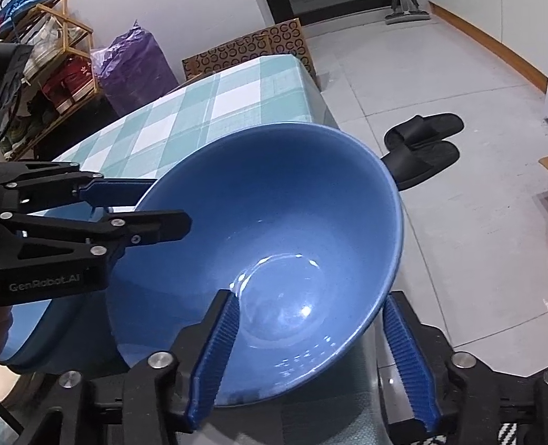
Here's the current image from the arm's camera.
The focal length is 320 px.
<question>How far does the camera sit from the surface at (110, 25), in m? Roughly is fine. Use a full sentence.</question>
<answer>The range from the camera to the surface at (110, 25) is 1.00 metres.</answer>
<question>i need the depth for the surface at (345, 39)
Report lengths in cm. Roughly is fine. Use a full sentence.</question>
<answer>The surface at (345, 39) appears at a camera distance of 155 centimetres.</answer>
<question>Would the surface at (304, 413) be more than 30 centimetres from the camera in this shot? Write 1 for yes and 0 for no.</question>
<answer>0</answer>
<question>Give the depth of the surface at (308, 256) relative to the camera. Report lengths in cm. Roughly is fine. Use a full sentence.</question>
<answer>Along the camera's viewing axis, the surface at (308, 256) is 21 centimetres out.</answer>
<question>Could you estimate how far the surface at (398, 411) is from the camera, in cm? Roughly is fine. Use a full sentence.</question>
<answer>The surface at (398, 411) is at a depth of 51 centimetres.</answer>
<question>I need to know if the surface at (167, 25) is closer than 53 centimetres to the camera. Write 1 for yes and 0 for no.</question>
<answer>0</answer>
